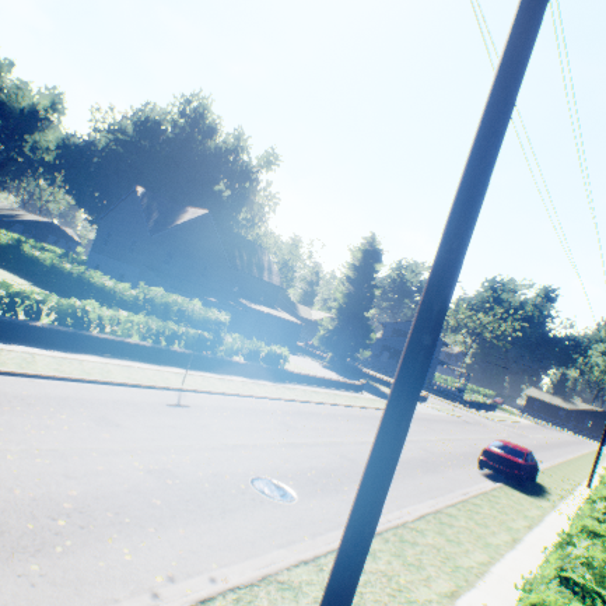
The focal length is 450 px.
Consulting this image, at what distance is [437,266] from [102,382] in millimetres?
13108

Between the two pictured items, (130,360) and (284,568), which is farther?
(130,360)

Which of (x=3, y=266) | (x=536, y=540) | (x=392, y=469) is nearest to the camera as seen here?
(x=392, y=469)

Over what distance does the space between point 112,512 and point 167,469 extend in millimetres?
2358

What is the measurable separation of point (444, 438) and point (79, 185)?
168 feet

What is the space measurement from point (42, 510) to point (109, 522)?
102 cm

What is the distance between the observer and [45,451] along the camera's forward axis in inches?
327

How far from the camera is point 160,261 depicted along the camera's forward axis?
136ft

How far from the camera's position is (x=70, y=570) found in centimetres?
564

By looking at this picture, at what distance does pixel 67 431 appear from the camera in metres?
9.51

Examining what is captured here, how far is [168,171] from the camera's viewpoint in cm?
5664

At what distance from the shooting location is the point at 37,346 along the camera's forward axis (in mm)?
14953

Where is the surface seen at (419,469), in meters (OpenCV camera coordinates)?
(4.39, 6.40, 18.01)

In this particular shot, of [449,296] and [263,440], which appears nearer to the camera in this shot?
[449,296]

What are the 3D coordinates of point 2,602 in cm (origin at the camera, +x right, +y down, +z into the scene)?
(-333, 330, 477)

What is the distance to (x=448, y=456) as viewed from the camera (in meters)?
22.8

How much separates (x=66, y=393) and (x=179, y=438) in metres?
3.39

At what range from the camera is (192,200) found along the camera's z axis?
5770cm

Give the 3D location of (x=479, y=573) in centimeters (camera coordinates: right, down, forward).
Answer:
(372, 578, 1021)

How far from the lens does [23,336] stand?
48.6 feet

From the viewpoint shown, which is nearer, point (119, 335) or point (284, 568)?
point (284, 568)

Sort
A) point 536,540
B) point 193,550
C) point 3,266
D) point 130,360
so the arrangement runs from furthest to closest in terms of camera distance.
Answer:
point 3,266
point 130,360
point 536,540
point 193,550

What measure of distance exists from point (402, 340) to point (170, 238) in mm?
42437
